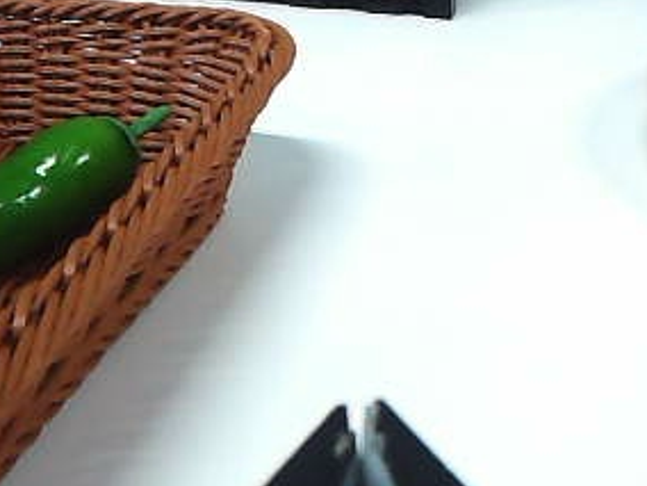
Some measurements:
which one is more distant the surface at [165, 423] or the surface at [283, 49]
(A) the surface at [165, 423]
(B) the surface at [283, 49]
(B) the surface at [283, 49]
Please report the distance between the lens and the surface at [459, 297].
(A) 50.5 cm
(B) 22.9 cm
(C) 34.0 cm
(C) 34.0 cm
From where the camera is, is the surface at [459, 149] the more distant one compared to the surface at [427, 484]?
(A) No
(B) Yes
(B) Yes
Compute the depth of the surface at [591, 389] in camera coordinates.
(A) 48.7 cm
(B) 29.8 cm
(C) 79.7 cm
(B) 29.8 cm
